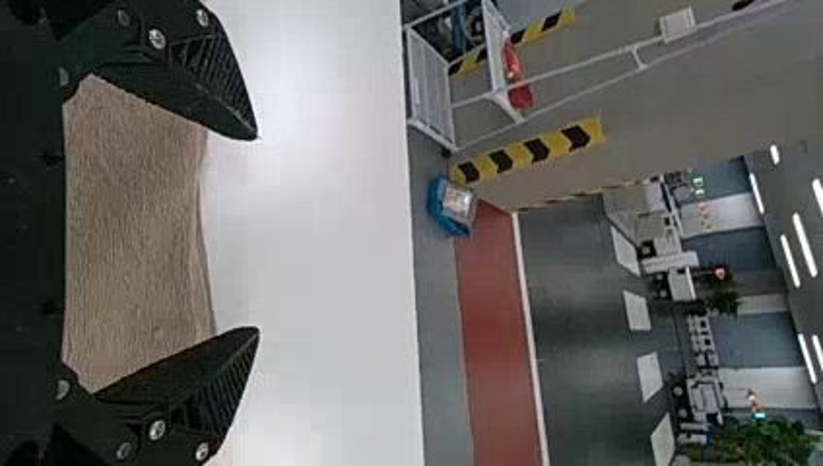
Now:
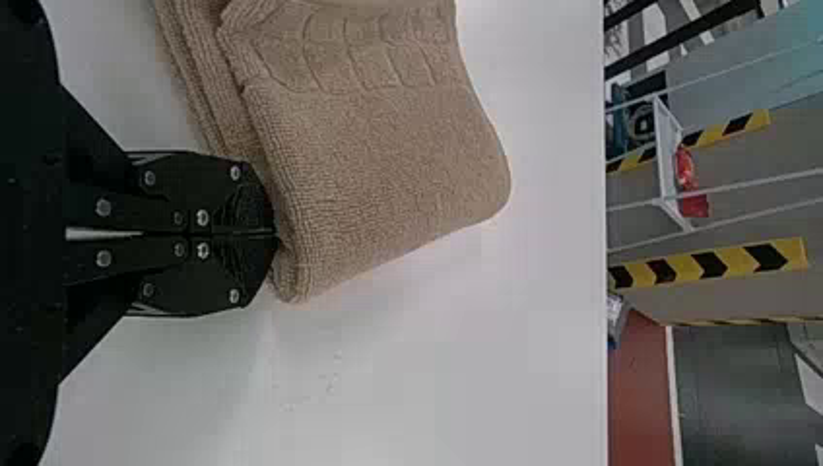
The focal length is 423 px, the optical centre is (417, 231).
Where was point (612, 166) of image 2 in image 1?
[454, 67]
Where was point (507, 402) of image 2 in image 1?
[305, 208]
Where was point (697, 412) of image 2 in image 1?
[540, 280]
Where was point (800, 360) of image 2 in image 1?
[614, 229]
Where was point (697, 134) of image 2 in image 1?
[522, 32]
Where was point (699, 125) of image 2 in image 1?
[522, 24]
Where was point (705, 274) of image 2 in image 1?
[534, 159]
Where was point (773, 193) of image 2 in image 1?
[579, 81]
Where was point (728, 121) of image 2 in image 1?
[545, 18]
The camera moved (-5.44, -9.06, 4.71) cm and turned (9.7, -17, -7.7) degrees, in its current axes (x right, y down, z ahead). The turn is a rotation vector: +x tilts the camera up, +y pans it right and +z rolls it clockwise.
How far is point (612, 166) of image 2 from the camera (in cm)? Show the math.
Match in image 1: (454, 67)
Lens distortion: small
Without the rotation = (454, 67) rotated by (-9.7, 17, 7.7) degrees = (601, 151)
Disparity in y = 151 − 166 = -15 px
Pixels from centre = 151 − 231 = -80 px
Depth = (focal length × move down − pixels from centre × move ahead) ÷ disparity = (423 × (-9.06) − (-80) × 4.71) ÷ (-15) = (-3832.38 − (-376.8)) ÷ (-15) = -3455.58 ÷ (-15) = 230.4 cm
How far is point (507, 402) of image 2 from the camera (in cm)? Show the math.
Match in image 1: (305, 208)
Lens distortion: small
Without the rotation = (305, 208) rotated by (-9.7, 17, 7.7) degrees = (432, 274)
Disparity in y = 274 − 402 = -128 px
Pixels from centre = 274 − 231 = 43 px
Depth = (focal length × move down − pixels from centre × move ahead) ÷ disparity = (423 × (-9.06) − 43 × 4.71) ÷ (-128) = (-3832.38 − 202.53) ÷ (-128) = -4034.91 ÷ (-128) = 31.5 cm
